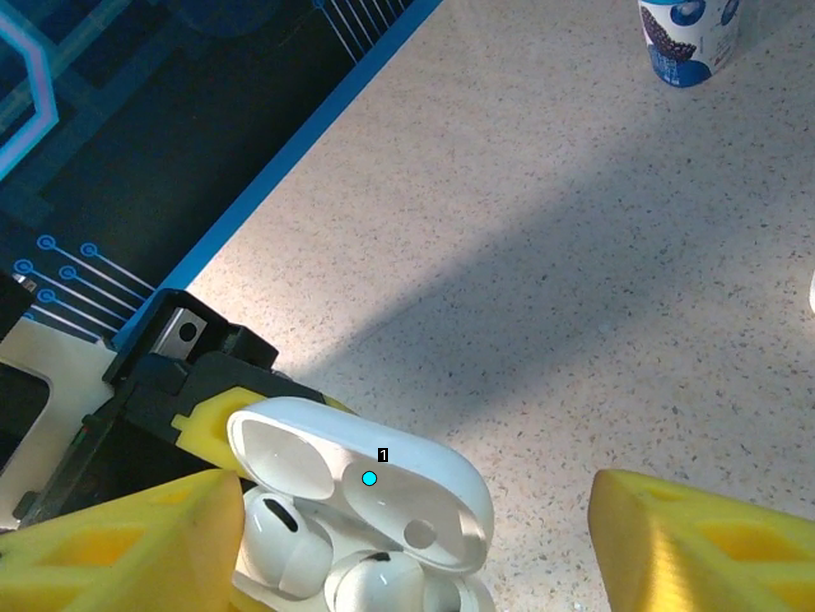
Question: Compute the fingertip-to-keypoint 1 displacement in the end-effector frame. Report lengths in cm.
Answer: left by 0.8cm, up by 0.6cm and back by 0.2cm

